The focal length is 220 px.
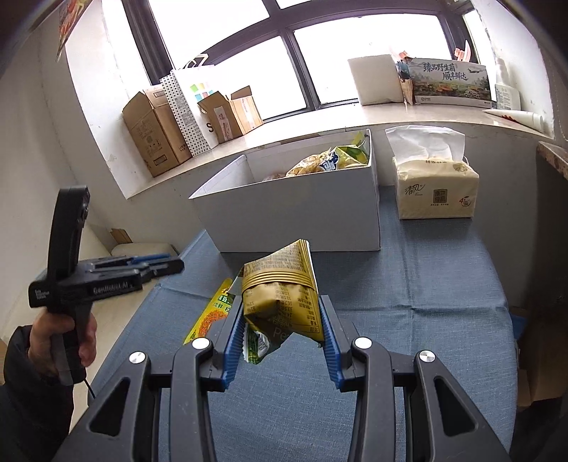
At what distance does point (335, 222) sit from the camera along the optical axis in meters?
0.273

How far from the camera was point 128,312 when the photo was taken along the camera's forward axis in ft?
2.543

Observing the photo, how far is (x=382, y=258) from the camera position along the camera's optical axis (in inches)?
10.38

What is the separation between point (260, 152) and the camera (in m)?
0.458

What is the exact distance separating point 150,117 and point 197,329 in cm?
86.2

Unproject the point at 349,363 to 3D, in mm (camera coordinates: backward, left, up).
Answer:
(-71, -26, -44)

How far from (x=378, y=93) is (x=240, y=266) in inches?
27.42

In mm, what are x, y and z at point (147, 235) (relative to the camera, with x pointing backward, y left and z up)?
(-918, 641, 50)

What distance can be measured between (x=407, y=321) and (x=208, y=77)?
3.678 ft

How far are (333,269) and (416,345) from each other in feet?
0.485

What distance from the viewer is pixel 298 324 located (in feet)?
0.315

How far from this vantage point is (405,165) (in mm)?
272

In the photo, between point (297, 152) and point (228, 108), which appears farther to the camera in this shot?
point (228, 108)

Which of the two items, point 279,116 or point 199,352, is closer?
point 199,352

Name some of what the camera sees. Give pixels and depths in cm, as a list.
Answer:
- gold snack bag (284, 302): 9.8 cm
- tissue pack (434, 190): 24.8 cm

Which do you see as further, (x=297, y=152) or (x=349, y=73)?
(x=349, y=73)

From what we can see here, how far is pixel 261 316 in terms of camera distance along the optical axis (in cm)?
9.9

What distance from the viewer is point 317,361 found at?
193mm
